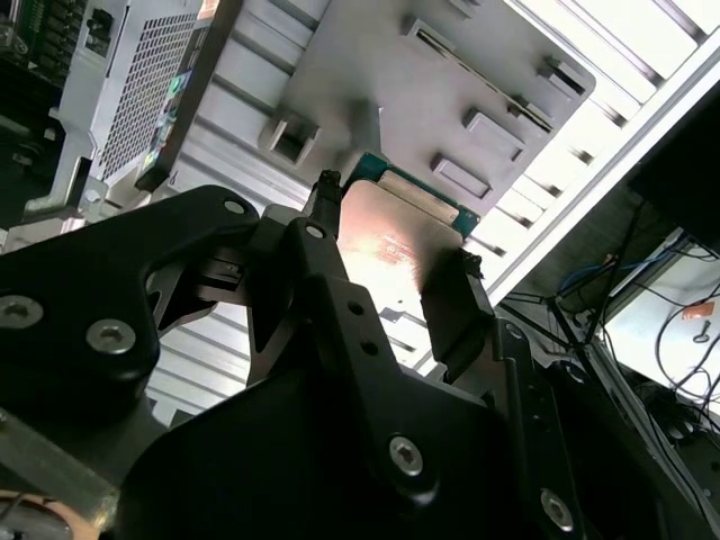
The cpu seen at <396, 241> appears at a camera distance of 0.146m.
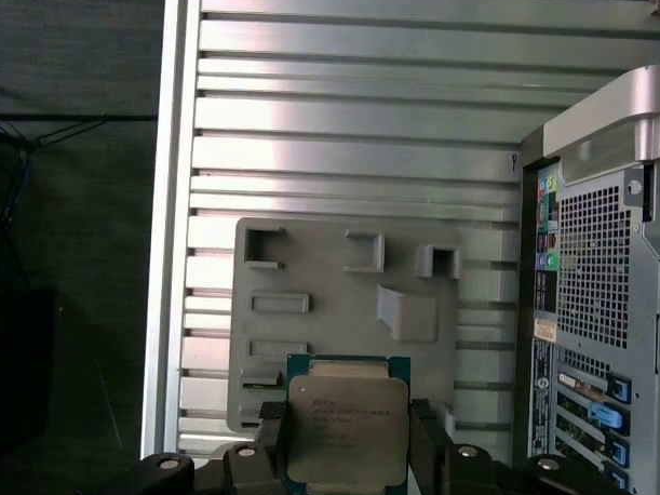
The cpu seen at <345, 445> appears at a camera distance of 0.150m.
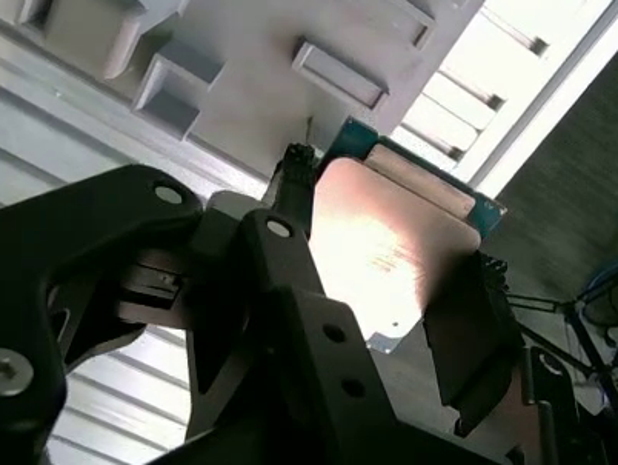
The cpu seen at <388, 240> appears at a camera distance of 0.146m.
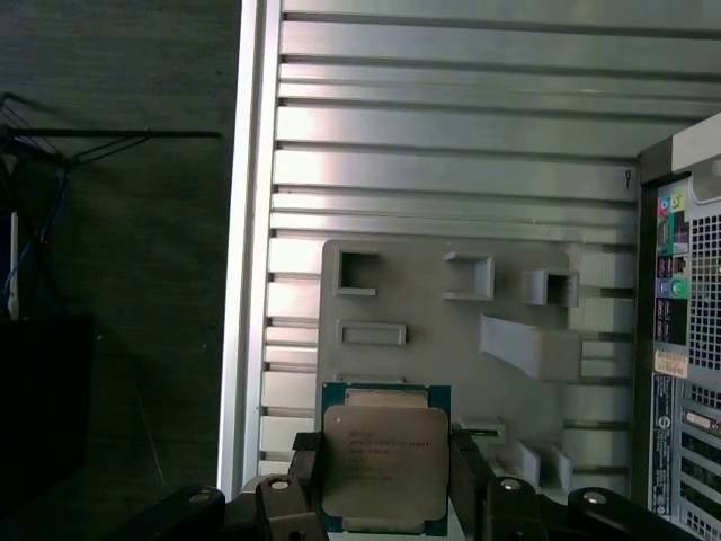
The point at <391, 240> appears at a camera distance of 0.403m.
